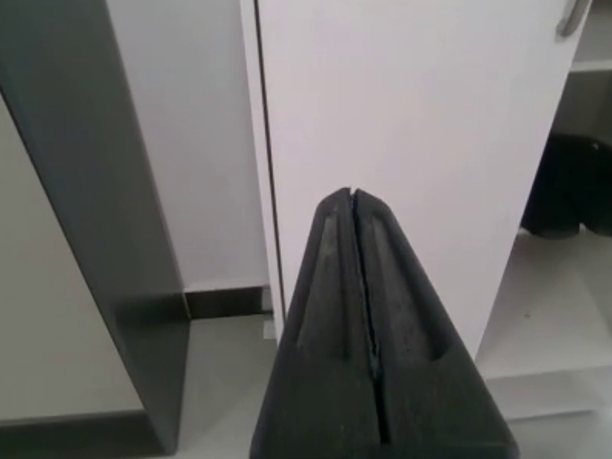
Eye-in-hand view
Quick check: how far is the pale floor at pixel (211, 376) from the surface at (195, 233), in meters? 0.25 m.
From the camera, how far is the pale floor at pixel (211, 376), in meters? 0.87 m.
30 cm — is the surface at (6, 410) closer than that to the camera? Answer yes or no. No.
